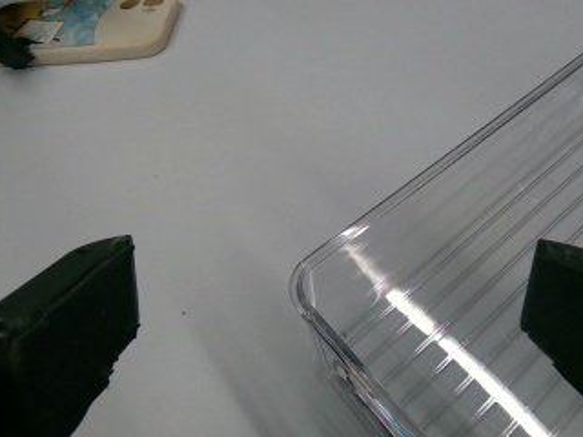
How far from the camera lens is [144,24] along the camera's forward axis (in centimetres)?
31.2

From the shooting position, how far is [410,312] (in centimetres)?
17.3

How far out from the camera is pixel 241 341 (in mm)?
175

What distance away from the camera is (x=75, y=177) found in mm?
245

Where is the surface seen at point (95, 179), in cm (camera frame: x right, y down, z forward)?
(-12.0, -2.4, 24.2)

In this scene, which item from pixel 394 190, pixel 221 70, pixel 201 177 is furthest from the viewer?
pixel 221 70

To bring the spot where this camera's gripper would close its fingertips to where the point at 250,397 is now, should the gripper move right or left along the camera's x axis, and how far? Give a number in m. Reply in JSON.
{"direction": "left", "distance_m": 0.025}

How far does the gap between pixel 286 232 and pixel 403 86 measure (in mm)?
129

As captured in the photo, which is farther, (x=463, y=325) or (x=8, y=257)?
(x=8, y=257)

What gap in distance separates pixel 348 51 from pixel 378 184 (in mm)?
122

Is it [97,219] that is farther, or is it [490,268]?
[97,219]

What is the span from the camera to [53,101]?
29.3 cm

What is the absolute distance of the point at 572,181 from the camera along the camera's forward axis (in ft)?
0.654

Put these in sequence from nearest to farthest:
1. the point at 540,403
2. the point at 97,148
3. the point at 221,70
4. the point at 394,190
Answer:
the point at 540,403 < the point at 394,190 < the point at 97,148 < the point at 221,70

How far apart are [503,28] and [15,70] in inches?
14.95

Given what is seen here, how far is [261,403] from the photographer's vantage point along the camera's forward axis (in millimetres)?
160

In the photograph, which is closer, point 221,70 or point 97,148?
point 97,148

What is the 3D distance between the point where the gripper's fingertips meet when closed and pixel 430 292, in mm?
88

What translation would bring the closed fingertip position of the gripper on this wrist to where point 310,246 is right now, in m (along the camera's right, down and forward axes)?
(0.001, 0.008, 0.085)

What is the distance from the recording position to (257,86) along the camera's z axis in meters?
0.273

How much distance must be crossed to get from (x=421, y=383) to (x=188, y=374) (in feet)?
0.318

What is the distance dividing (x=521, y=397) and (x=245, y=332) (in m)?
0.113

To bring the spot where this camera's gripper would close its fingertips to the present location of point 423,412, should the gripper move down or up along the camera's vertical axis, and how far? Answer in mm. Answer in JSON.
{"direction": "down", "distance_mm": 68}

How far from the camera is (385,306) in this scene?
0.578ft

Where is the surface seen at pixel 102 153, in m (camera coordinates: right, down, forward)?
(-0.121, -0.042, 0.253)

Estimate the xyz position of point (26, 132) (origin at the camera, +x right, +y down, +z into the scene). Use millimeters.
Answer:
(-187, -61, 276)

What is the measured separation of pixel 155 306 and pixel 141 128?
0.131 meters
